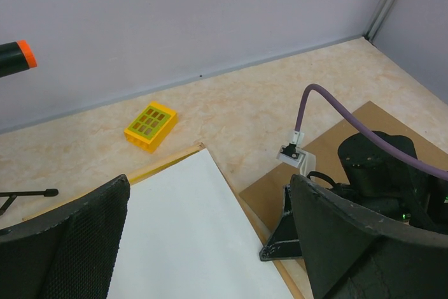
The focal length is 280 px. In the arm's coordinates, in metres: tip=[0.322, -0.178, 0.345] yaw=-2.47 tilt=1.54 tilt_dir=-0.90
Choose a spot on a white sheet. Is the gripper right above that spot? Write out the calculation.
White sheet: at (189, 246)
Spot straight below the gripper: (207, 295)
Error right in the picture ≈ -0.030 m
Error up in the picture ≈ 0.072 m
Picture right, in the arm's axes = (cos(yaw), sin(yaw)) = (cos(-2.47), sin(-2.47)) = (-0.783, -0.622)
Picture up, in the arm's axes = (-sin(yaw), cos(yaw)) = (0.622, -0.783)
Move = error right × picture right + error up × picture up = -0.030 × (-0.783, -0.622) + 0.072 × (0.622, -0.783) = (0.068, -0.038) m
New position = tip + move = (0.322, -0.178) + (0.068, -0.038) = (0.390, -0.216) m
Length of the move = √(0.068² + (-0.038)²) = 0.078 m
Lined up (within 0.02 m)? 0.078 ≥ 0.02, so no
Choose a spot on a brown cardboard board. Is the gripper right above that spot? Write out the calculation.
Brown cardboard board: at (260, 195)
Spot straight below the gripper: (207, 295)
Error right in the picture ≈ 0.096 m
Error up in the picture ≈ 0.163 m
Picture right, in the arm's axes = (cos(yaw), sin(yaw)) = (cos(-2.47), sin(-2.47)) = (-0.783, -0.622)
Picture up, in the arm's axes = (-sin(yaw), cos(yaw)) = (0.622, -0.783)
Move = error right × picture right + error up × picture up = 0.096 × (-0.783, -0.622) + 0.163 × (0.622, -0.783) = (0.026, -0.187) m
New position = tip + move = (0.322, -0.178) + (0.026, -0.187) = (0.348, -0.365) m
Length of the move = √(0.026² + (-0.187)²) = 0.189 m
Lined up (within 0.02 m)? 0.189 ≥ 0.02, so no
